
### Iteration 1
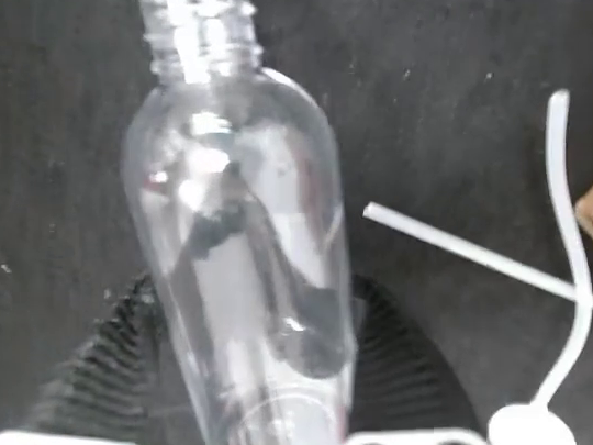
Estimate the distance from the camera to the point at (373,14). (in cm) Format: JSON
{"value_cm": 10.4}


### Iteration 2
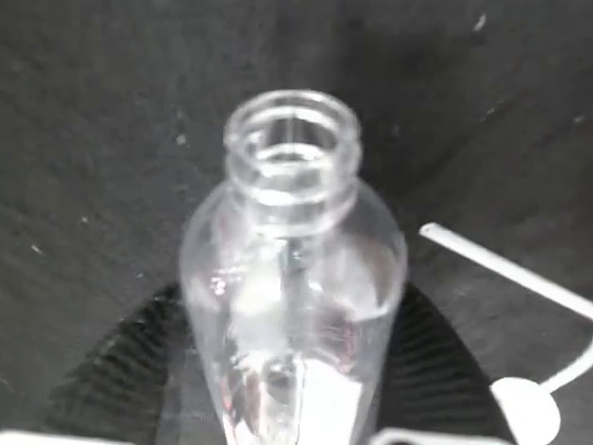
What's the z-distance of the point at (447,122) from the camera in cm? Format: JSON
{"value_cm": 10.3}

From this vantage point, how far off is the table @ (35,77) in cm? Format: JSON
{"value_cm": 9.7}


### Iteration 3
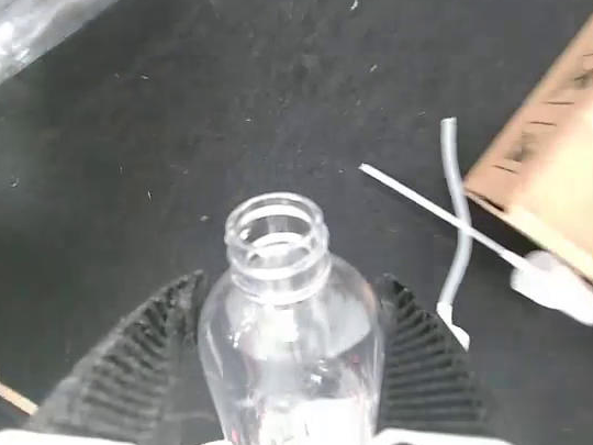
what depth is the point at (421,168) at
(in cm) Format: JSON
{"value_cm": 24.2}


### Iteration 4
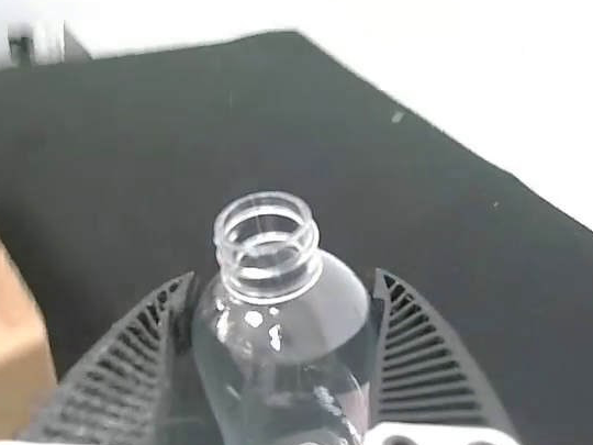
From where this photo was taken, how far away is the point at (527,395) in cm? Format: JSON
{"value_cm": 25.1}

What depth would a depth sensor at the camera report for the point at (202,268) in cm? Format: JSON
{"value_cm": 26.8}

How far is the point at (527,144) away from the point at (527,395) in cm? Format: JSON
{"value_cm": 24.9}

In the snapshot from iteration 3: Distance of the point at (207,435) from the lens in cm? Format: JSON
{"value_cm": 27.4}

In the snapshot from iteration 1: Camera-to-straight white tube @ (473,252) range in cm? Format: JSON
{"value_cm": 13.2}

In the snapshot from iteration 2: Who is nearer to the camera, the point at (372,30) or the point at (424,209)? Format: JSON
{"value": "point at (372,30)"}

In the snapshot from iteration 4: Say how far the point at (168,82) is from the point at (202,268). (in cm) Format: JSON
{"value_cm": 20.3}

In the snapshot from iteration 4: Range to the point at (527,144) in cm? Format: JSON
{"value_cm": 43.3}

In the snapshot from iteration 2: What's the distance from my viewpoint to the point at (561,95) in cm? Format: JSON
{"value_cm": 9.8}

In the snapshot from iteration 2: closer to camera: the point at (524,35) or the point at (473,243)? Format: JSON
{"value": "point at (524,35)"}

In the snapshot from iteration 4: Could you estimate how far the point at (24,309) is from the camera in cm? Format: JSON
{"value_cm": 18.2}

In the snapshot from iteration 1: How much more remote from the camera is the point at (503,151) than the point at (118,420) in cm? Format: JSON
{"value_cm": 3.3}

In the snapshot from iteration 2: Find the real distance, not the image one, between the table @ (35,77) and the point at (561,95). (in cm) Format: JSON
{"value_cm": 10.2}

